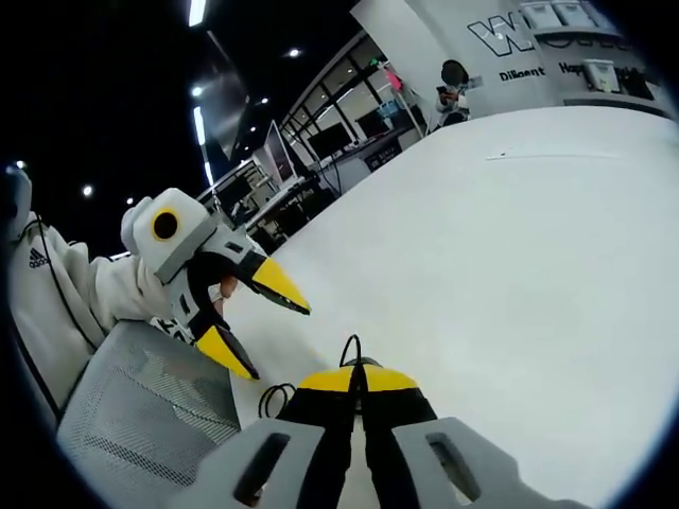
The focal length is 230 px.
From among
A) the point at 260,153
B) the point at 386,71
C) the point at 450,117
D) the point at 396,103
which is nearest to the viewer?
the point at 450,117

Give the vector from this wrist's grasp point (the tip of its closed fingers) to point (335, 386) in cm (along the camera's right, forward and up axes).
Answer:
(-1.0, -4.4, 1.0)

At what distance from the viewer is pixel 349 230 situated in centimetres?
42.9

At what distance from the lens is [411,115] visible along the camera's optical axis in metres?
2.104

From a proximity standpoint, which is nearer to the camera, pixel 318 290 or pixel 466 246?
pixel 466 246

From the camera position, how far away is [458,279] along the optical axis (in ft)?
0.614

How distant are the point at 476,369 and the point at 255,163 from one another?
5.741 metres

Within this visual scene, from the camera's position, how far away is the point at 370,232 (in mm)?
368

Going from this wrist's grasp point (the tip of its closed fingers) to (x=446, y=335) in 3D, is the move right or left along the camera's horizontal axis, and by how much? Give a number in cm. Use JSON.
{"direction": "right", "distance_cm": 6.8}

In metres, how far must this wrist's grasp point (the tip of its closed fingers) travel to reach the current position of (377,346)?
0.059

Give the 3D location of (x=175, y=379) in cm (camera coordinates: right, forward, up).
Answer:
(-23.6, 20.3, -16.1)

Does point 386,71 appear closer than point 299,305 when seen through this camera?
No

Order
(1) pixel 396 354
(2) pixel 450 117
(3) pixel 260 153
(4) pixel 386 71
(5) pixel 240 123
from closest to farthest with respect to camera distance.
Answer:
(1) pixel 396 354 → (5) pixel 240 123 → (2) pixel 450 117 → (4) pixel 386 71 → (3) pixel 260 153

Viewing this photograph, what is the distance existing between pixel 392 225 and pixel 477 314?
223 mm

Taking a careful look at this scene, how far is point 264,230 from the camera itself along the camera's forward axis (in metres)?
3.768

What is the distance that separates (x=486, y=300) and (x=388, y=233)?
19.9 cm

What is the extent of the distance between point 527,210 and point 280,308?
1.190ft

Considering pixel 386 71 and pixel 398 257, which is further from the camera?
pixel 386 71

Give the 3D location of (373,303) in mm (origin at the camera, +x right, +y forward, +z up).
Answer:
(25, 227, -45)

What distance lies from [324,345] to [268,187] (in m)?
4.785

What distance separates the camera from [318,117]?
162.12 inches

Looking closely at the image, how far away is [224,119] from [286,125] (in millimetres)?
5139

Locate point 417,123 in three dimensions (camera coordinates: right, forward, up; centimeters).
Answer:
(77.5, 214.6, 156.8)

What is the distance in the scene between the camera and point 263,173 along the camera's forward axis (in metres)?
4.775

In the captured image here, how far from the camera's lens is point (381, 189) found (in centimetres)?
53.9

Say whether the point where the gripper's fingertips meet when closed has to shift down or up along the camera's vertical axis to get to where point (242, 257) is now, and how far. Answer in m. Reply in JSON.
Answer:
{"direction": "up", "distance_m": 0.064}

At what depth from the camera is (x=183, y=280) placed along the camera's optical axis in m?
0.156
